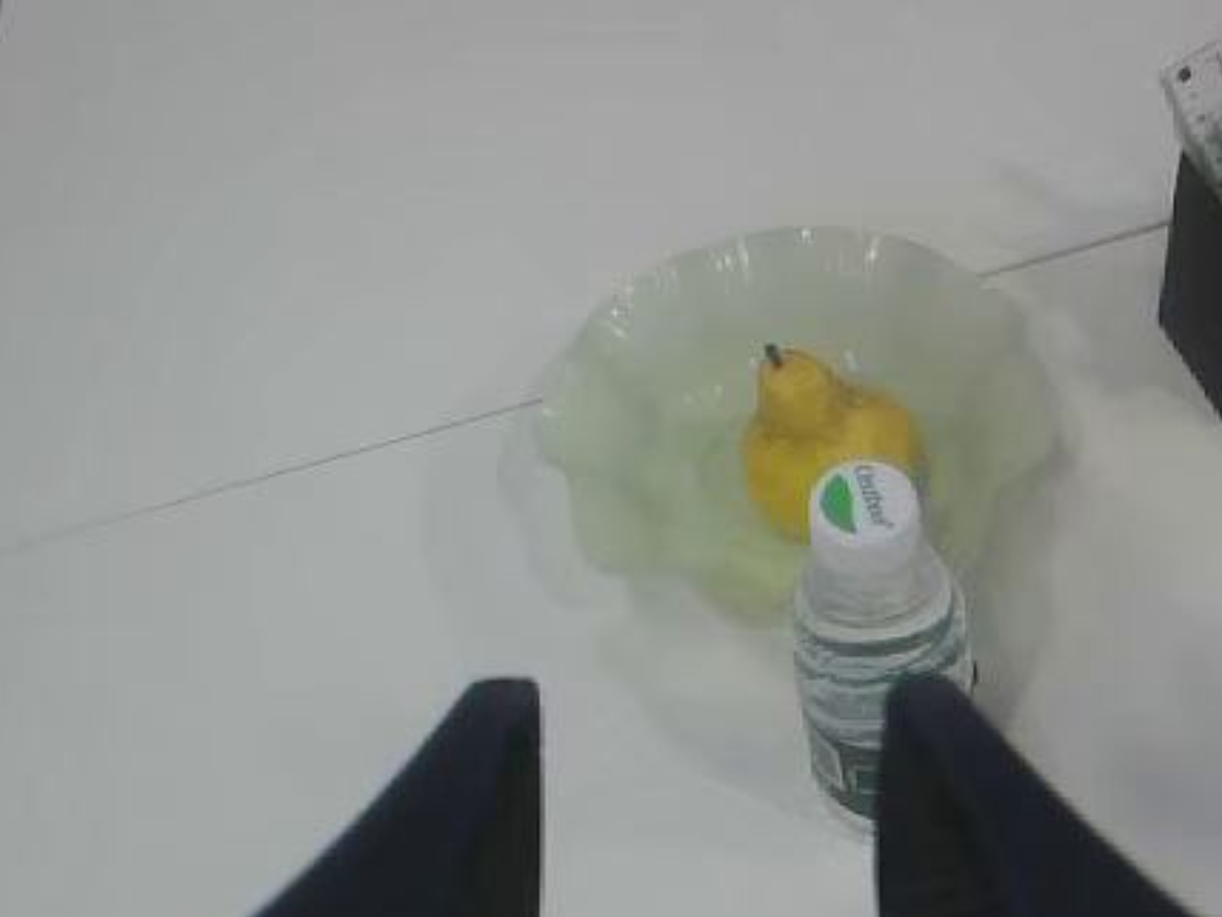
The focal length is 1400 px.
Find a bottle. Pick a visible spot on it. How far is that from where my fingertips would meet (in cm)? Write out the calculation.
Where the fingertips would meet: at (708, 778), depth ~ 12.0 cm
Bottle: at (880, 609), depth ~ 41.1 cm
Forward = object depth - fingertip depth = 41.1 - 12.0 = 29.1 cm
Right of the fingertips ~ 5.6 cm
Down from the fingertips ~ 2.7 cm
Straight-line distance = sqrt(forward**2 + right**2 + down**2) = sqrt(29.1**2 + 5.6**2 + 2.7**2) = 29.8 cm
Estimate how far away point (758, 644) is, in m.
0.579
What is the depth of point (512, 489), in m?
0.656
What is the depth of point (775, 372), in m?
0.559
